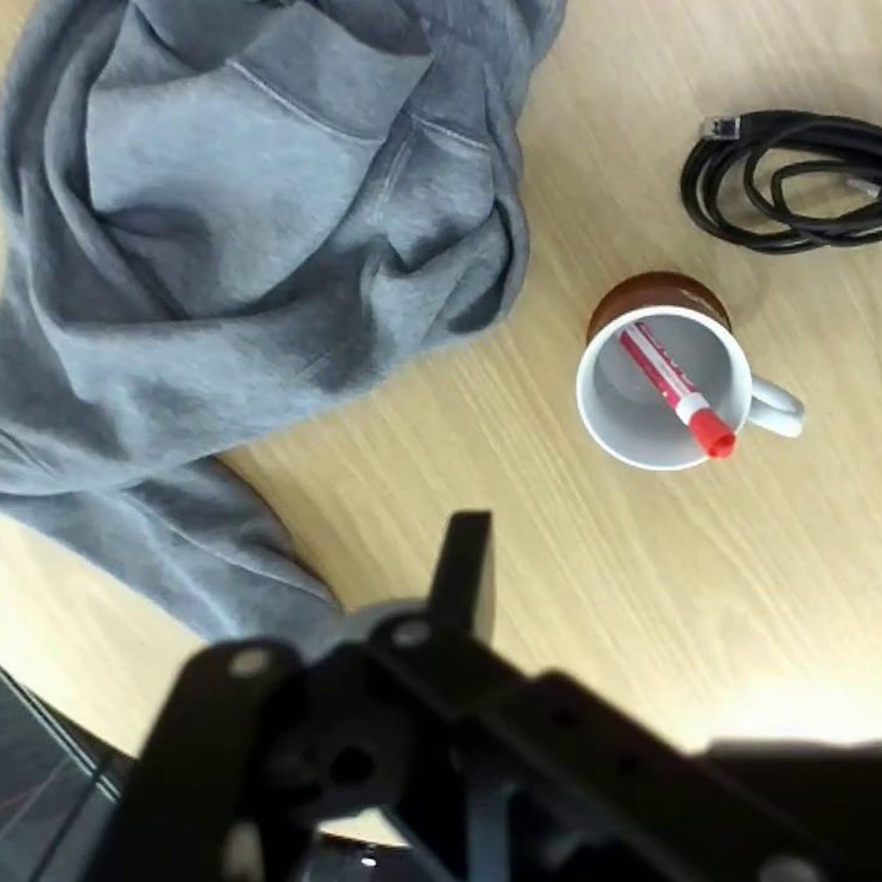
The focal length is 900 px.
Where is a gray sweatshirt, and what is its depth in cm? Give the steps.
Position in the image: (213, 259)
Opposite edges: (5, 256), (475, 335)
Apparent span = sqrt((475 - 5)^2 + (335 - 256)^2) = 477 px
Real span ≈ 27.7 cm
Distance from the camera = focal length * real span / apparent span = 900 * 27.7 / 477 = 52.3 cm
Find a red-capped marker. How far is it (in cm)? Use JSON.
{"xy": [670, 382], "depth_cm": 49.5}
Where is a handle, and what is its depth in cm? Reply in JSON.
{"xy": [777, 409], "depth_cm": 48.5}
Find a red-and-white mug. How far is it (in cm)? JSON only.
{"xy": [618, 397], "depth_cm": 55.4}
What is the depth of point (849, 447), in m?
0.58
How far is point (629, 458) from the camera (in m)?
0.49
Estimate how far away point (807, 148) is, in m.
0.49
